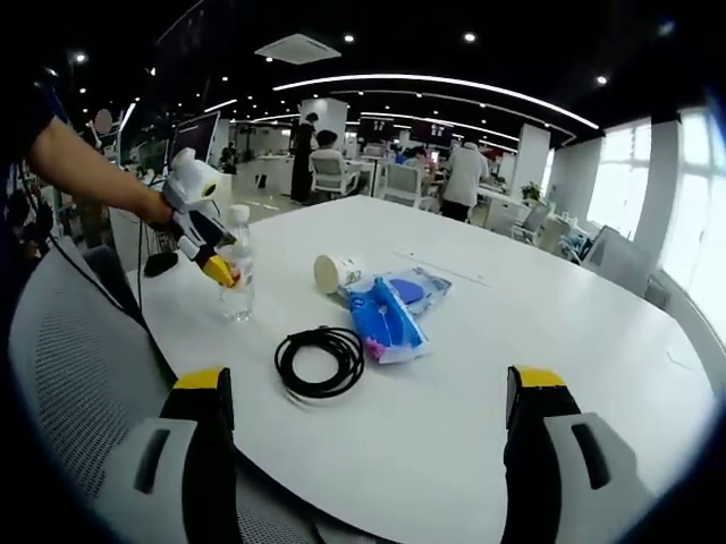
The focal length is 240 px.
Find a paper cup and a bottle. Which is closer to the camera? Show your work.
Paper cup: at (336, 272), depth ~ 41.4 cm
Bottle: at (238, 297), depth ~ 31.6 cm
Comparison: 31.6 < 41.4
Answer: bottle
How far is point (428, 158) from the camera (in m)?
2.986
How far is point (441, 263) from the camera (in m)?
0.637
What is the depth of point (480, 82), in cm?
290.2
